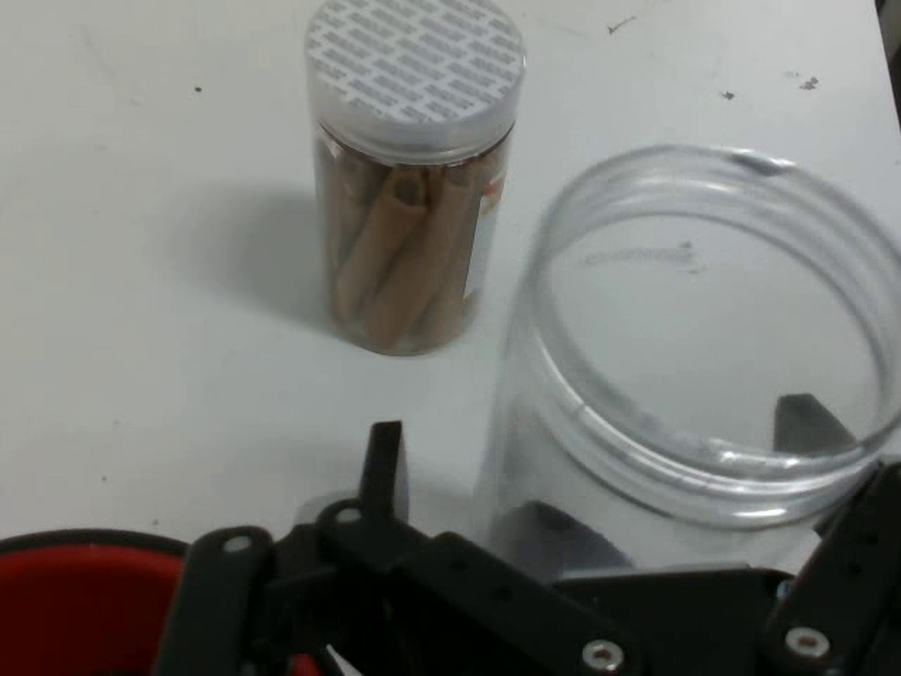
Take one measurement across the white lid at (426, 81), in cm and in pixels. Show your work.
Actual size ≈ 5.9 cm
Endpoints: (309, 81), (521, 81)
Apparent size = 521 - 309 = 212 px
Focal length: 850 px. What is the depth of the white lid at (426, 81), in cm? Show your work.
Depth = focal length * actual size / apparent size = 850 * 5.9 / 212 = 23.7 cm
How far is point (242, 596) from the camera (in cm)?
11.3
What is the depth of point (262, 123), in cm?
38.9
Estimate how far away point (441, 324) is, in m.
0.317
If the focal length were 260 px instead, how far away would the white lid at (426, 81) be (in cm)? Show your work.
Depth = focal length * actual size / apparent size = 260 * 5.9 / 212 = 7.2 cm
